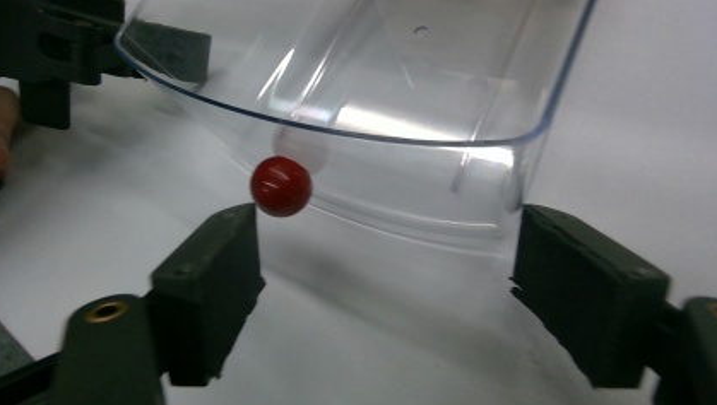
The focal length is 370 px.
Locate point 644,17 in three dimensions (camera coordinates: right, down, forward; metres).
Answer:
(0.114, -0.074, 0.148)

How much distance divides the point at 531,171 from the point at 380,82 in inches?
2.94

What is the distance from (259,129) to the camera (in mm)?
168

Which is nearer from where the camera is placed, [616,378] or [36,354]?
[616,378]

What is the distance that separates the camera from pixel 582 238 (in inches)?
2.84

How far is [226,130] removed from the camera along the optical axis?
173mm

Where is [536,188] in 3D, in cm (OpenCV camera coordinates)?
(5.9, -0.5, 12.3)

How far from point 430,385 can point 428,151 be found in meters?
0.080

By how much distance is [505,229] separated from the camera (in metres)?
0.119

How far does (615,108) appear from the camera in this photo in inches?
5.16

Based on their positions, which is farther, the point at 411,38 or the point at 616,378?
the point at 411,38

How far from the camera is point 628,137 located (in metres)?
0.124

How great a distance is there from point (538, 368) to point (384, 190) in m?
0.072

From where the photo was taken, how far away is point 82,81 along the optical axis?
0.445 feet

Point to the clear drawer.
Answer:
[353,108]

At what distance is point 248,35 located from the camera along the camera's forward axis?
205mm

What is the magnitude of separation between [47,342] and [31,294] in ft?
0.088

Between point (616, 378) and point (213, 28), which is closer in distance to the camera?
point (616, 378)
